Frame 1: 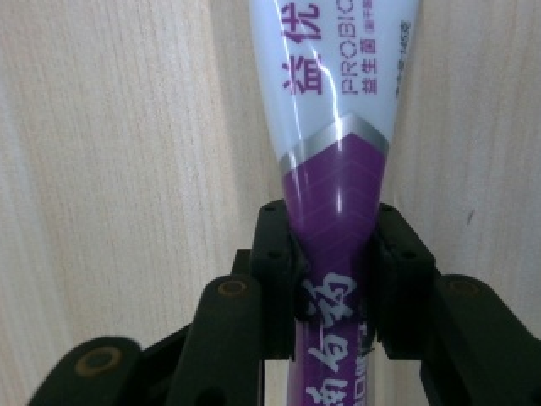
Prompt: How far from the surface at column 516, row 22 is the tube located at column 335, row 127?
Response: ~68 mm.

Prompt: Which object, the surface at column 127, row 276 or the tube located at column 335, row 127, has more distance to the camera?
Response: The surface at column 127, row 276.

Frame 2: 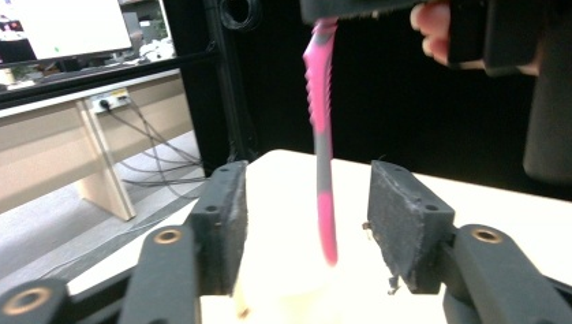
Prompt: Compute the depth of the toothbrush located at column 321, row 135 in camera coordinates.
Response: ~133 mm.

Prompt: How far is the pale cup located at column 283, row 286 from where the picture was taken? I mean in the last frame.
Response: ~195 mm.

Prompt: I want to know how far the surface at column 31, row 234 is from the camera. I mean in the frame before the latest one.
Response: ~120 mm.

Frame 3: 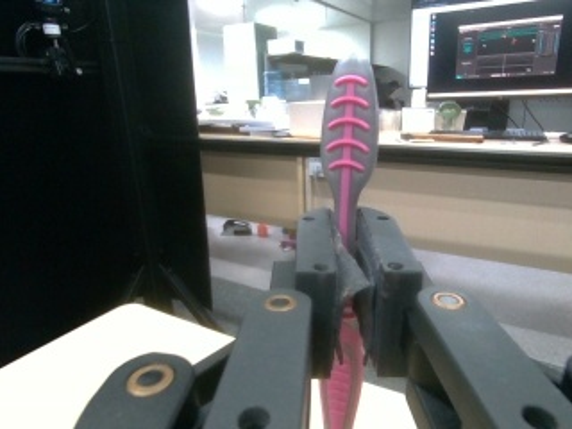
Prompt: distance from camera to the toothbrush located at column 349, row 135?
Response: ~104 mm.

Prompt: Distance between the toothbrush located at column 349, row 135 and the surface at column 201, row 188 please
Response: ~1273 mm.

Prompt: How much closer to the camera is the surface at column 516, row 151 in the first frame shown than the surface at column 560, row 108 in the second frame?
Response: 22 mm.

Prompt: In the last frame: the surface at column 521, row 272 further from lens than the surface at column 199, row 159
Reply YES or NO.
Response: YES.

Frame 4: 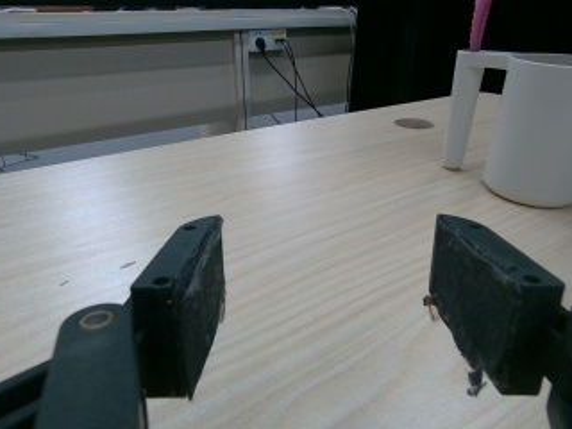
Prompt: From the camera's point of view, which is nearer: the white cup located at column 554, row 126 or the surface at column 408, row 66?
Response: The white cup located at column 554, row 126.

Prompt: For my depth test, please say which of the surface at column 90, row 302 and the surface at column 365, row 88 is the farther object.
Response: The surface at column 365, row 88.

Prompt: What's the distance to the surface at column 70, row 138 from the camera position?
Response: ~1342 mm.

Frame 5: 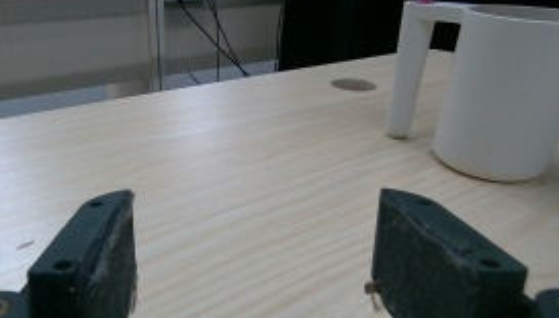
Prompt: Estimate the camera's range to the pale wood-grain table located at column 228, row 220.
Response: ~241 mm.

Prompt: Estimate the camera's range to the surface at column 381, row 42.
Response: ~1408 mm.

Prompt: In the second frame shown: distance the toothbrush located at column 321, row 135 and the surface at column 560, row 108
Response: ~103 mm.

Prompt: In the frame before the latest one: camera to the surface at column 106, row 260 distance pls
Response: ~229 mm.

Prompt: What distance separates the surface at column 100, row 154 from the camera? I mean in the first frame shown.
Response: ~112 mm.

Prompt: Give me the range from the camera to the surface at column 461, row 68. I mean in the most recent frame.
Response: ~295 mm.

